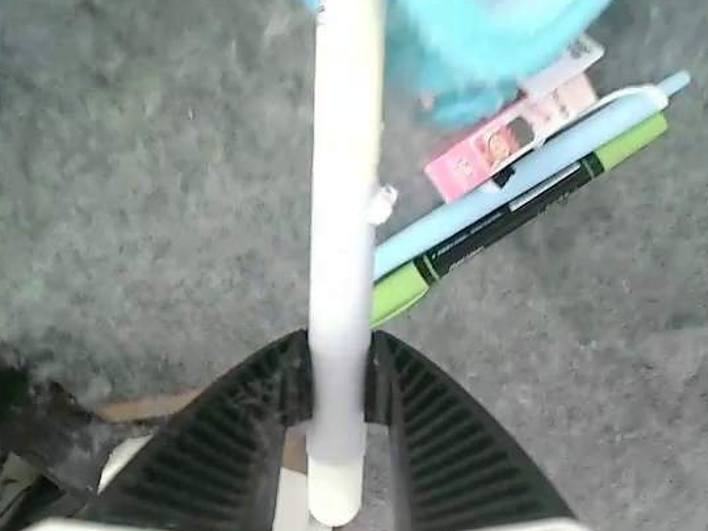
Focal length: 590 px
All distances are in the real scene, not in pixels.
The point at (251, 201) and the point at (275, 396) are 4.8 inches apart.
The distance between the lens and the point at (540, 226) is 8.6 inches.
The camera's distance to the point at (41, 55) is greater than its distance to the point at (275, 396) by 3.7 inches.
